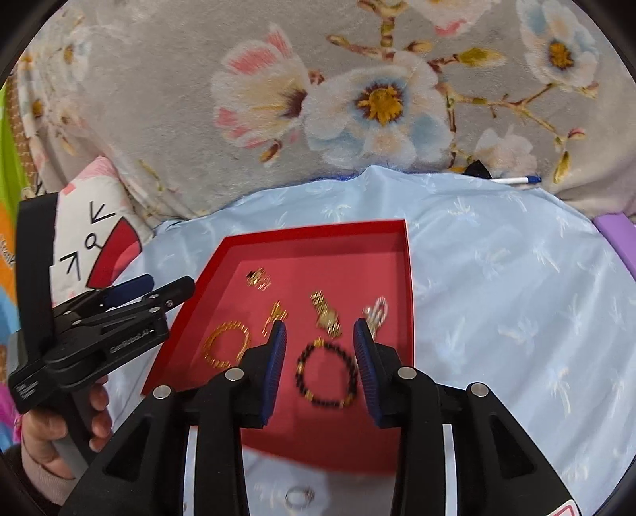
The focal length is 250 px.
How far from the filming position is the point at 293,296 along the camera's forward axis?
283 mm

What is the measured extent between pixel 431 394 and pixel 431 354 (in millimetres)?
150

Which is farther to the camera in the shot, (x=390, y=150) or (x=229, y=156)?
(x=229, y=156)

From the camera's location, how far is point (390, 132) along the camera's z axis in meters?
0.317

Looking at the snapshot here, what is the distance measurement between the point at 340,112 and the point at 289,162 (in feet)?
0.428

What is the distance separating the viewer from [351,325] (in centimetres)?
23.6

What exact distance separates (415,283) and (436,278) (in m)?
0.024

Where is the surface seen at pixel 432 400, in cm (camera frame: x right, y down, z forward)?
(3.5, 4.1, 6.2)

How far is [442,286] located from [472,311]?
43mm

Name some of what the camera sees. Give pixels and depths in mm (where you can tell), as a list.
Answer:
- black bead bracelet [325,376]
- gold watch [326,314]: 248 mm
- pen [515,180]: 299 mm
- gold bangle [227,344]
- silver ring [299,496]
- red tray [408,274]: 214 mm

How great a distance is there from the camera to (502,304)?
199 millimetres

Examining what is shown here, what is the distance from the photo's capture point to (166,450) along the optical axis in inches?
1.70

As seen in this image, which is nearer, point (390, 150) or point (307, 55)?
point (307, 55)

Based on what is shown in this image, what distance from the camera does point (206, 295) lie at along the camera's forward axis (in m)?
0.287

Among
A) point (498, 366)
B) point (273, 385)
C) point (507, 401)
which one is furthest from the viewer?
point (498, 366)

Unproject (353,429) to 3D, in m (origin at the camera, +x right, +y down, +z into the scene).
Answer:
(0.027, 0.131, 0.166)

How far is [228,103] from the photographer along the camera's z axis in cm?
30.0

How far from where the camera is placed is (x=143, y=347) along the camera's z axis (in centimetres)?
10.4
